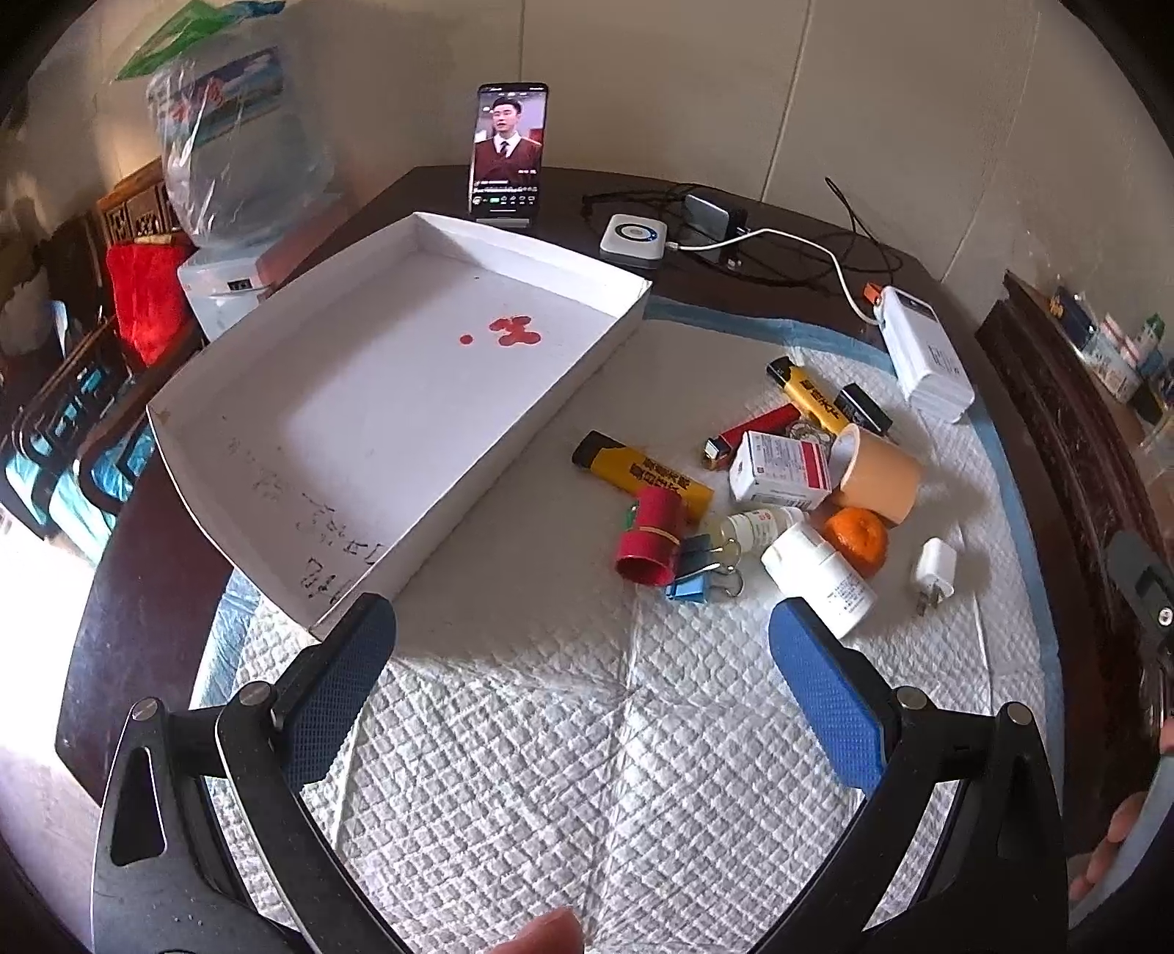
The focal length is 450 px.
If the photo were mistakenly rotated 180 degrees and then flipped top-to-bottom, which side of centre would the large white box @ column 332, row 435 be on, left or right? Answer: right
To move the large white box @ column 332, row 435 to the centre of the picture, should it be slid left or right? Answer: right
